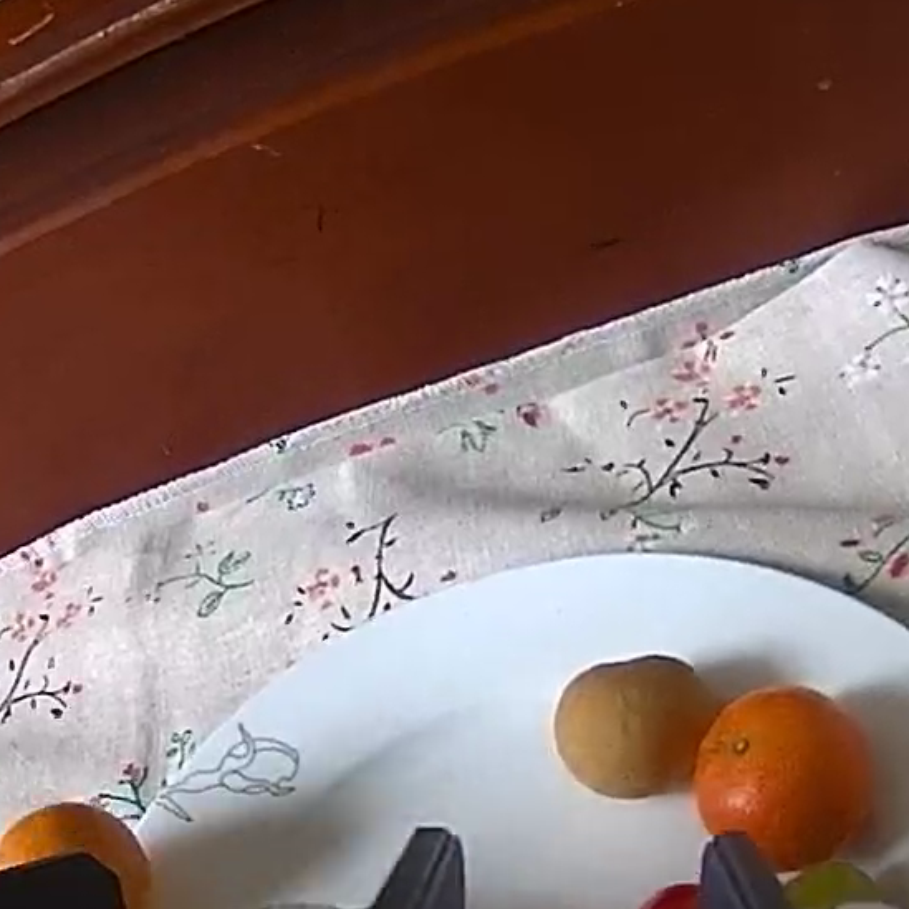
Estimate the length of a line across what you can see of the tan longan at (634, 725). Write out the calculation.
Actual size ≈ 2.7 cm
Opposite edges: (634, 659), (634, 798)
Size in pixels = 798 - 659 = 139 px
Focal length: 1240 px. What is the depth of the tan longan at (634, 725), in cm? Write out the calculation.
Depth = focal length * actual size / size in pixels = 1240 * 2.7 / 139 = 24.1 cm
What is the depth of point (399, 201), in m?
0.30
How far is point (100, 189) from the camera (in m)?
0.29
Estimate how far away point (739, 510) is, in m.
0.29
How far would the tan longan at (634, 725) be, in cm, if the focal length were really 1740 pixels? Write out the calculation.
Depth = focal length * actual size / size in pixels = 1740 * 2.7 / 139 = 33.8 cm
